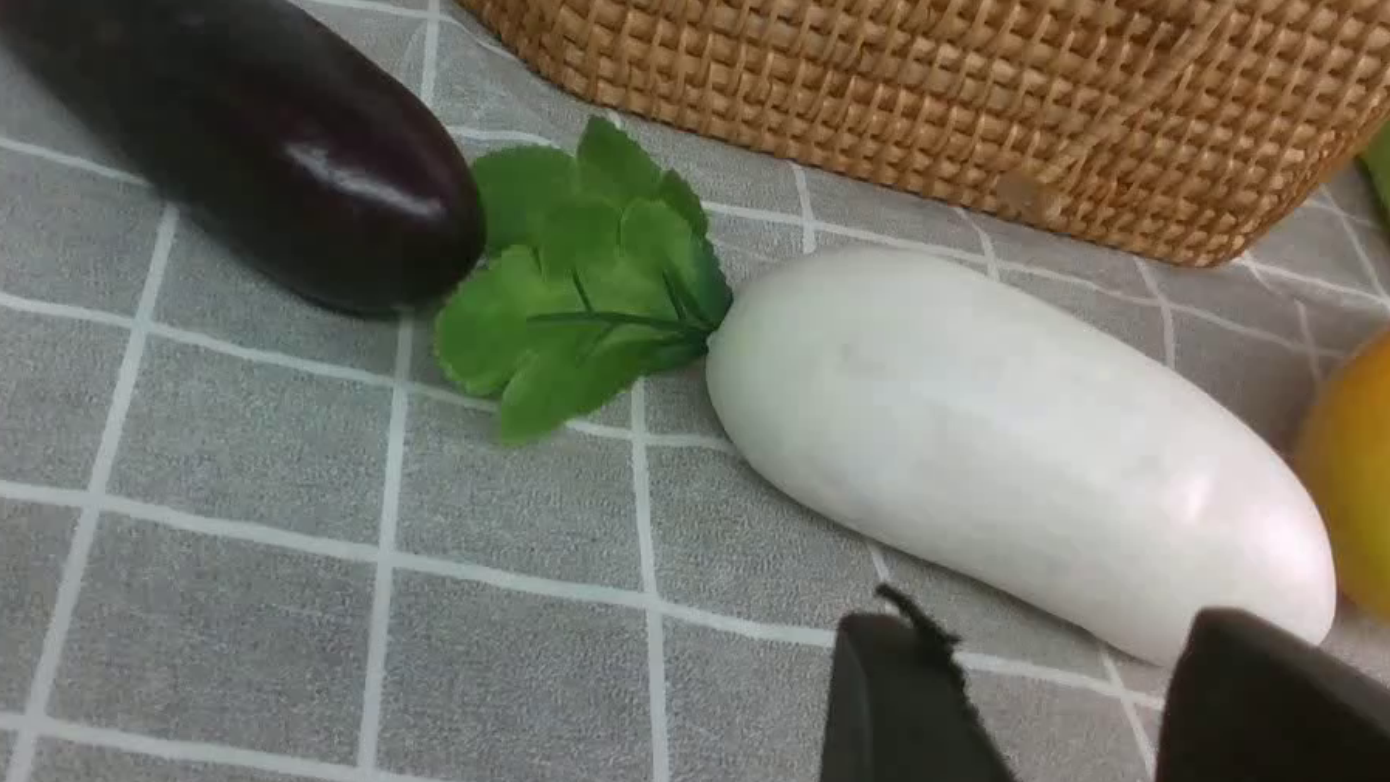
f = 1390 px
Q1. How long is it, the radish? Tell me briefly.
A1. Roughly 12.0 centimetres.

Q2. The radish — how wide is it in reality? Tell me briefly.
A2. 5.1 centimetres, roughly.

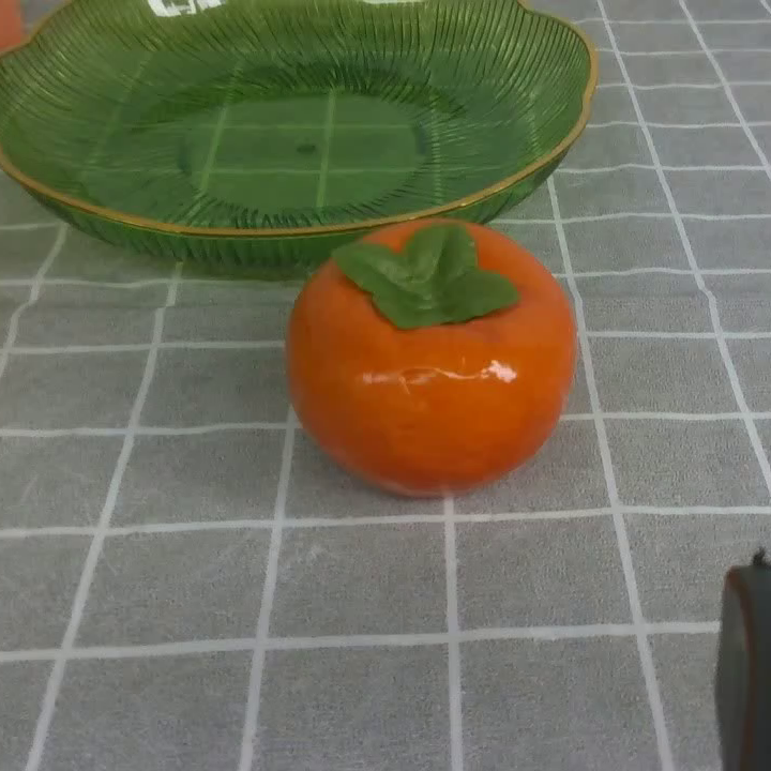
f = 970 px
Q3. The persimmon — how wide is it in reality? Tell me briefly.
A3. 7.8 centimetres, roughly.

